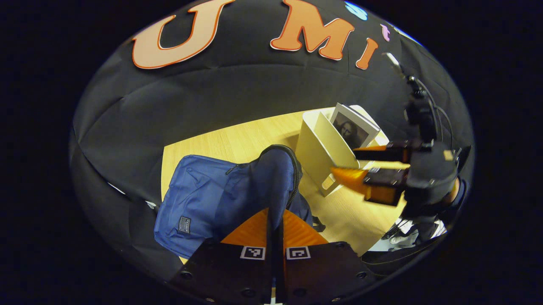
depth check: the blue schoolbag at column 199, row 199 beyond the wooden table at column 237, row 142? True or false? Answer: False
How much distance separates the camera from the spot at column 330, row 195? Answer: About 0.416m from the camera.
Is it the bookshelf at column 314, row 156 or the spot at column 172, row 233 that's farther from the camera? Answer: The bookshelf at column 314, row 156.
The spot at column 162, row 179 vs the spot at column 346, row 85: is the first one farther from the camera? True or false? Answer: False
